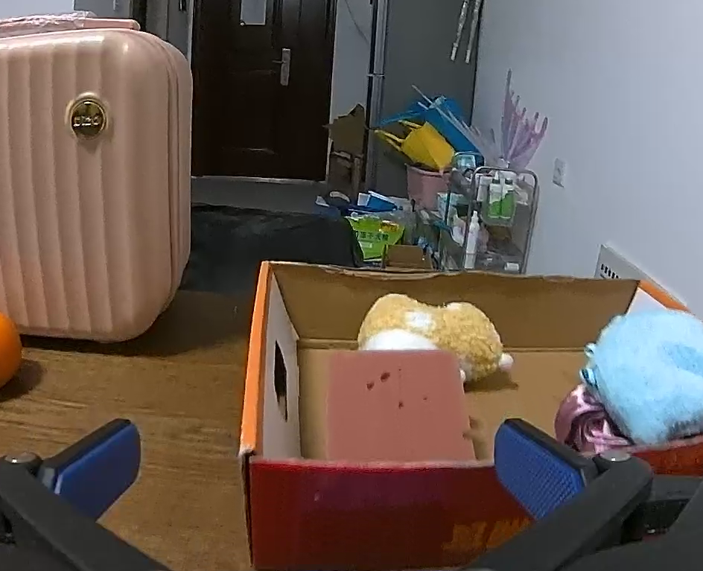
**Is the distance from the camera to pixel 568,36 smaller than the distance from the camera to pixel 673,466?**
Nope.

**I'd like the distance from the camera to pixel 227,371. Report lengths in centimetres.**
38.9

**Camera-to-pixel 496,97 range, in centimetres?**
243.7

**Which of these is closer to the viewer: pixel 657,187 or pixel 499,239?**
pixel 657,187

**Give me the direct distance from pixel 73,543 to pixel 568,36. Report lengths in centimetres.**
196.3

